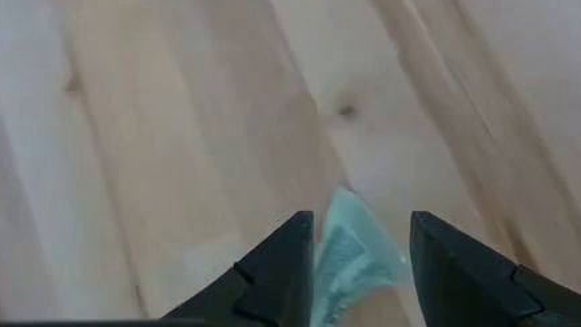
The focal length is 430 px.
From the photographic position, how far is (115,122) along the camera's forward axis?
18.1cm

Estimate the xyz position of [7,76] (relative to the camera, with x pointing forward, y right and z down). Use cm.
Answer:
(20.5, -12.6, -3.9)

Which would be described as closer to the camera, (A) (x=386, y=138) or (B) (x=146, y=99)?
(A) (x=386, y=138)

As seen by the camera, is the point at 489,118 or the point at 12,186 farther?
the point at 12,186

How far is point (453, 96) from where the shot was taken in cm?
13.0

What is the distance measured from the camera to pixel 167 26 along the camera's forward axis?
0.568 feet

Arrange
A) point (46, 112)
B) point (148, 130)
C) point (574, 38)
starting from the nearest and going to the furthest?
1. point (574, 38)
2. point (148, 130)
3. point (46, 112)

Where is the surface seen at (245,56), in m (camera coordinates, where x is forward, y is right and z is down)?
(0.159, -0.016, -0.039)

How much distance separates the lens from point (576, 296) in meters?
0.064

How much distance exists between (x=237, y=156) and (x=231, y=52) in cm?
3.8

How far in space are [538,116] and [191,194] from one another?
0.120 metres

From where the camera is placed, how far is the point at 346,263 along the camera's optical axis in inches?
5.48

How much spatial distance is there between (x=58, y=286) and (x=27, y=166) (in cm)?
5.4

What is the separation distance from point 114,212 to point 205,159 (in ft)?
0.151

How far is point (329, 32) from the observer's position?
0.147 m

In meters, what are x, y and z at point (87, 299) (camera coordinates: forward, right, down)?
(0.182, -0.081, 0.055)

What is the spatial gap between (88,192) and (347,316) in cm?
11.6

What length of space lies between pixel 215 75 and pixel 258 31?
23 mm

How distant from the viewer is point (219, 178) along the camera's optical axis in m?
0.161

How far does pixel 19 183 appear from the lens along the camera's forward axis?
199 mm

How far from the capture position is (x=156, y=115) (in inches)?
6.81

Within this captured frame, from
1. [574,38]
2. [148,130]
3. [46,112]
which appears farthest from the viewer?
[46,112]

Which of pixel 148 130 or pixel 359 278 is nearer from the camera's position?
pixel 359 278
